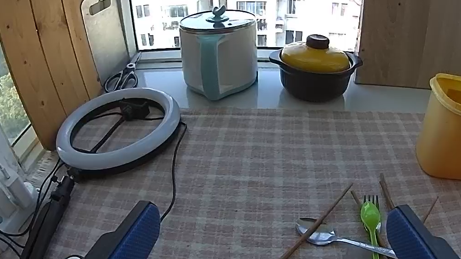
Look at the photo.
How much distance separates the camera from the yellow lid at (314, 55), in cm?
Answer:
54.7 centimetres
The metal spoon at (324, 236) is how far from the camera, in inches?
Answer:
12.7 inches
